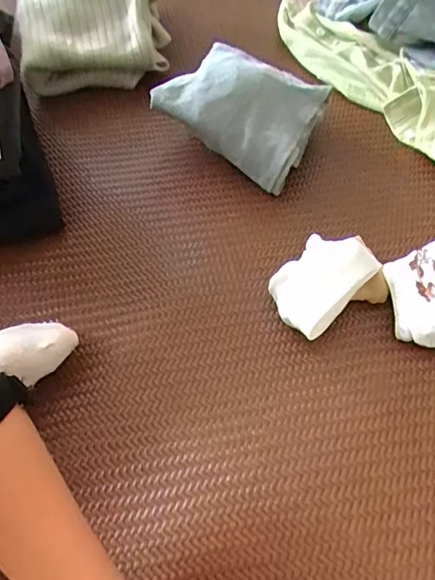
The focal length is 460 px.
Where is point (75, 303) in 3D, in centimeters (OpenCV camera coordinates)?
(-13.7, 1.3, 44.7)

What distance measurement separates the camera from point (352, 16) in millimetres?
669

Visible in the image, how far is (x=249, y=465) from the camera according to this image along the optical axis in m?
0.349

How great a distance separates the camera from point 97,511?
0.348 metres

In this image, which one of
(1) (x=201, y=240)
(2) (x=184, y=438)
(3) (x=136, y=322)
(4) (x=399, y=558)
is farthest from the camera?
(1) (x=201, y=240)

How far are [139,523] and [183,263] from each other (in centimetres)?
23.2

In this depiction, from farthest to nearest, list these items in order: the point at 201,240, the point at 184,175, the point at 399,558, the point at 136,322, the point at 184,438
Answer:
the point at 184,175 → the point at 201,240 → the point at 136,322 → the point at 184,438 → the point at 399,558

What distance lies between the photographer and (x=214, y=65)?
0.524m

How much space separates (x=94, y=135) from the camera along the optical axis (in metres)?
0.598

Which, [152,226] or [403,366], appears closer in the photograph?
[403,366]

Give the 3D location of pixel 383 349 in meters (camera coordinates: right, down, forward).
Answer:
(0.147, 0.052, 0.411)

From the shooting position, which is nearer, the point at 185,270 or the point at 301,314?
the point at 301,314

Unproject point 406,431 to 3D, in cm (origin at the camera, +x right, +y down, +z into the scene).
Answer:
(14.9, 11.2, 36.6)

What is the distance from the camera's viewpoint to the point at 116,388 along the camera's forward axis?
394 millimetres

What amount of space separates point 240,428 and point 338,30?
586mm

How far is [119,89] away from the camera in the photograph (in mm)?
630

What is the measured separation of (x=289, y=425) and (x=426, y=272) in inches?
7.17

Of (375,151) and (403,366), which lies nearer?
(403,366)

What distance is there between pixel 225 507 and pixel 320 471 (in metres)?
0.074

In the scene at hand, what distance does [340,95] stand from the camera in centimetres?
61.3

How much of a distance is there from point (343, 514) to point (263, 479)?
5.9cm

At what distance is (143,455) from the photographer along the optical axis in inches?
14.39

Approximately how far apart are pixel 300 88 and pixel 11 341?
1.331 ft
